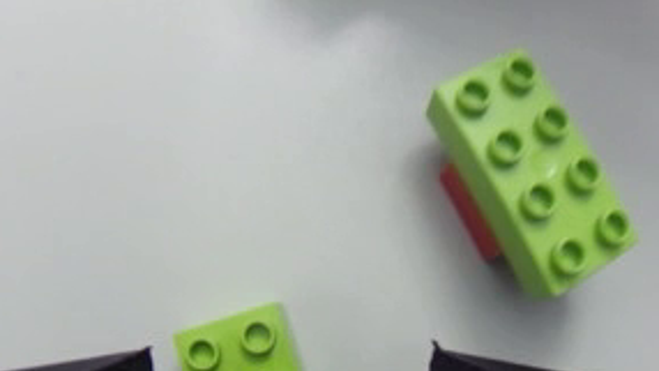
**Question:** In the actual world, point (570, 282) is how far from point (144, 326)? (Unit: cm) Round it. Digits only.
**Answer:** 13

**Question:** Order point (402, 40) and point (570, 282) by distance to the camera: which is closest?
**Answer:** point (570, 282)

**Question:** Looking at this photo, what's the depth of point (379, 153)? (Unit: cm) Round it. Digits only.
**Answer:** 17

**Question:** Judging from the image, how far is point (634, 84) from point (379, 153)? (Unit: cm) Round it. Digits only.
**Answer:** 11

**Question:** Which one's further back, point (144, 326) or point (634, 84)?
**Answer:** point (634, 84)

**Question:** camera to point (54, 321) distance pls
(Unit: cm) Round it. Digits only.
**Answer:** 15

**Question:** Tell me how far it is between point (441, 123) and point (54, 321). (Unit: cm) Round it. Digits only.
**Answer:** 14

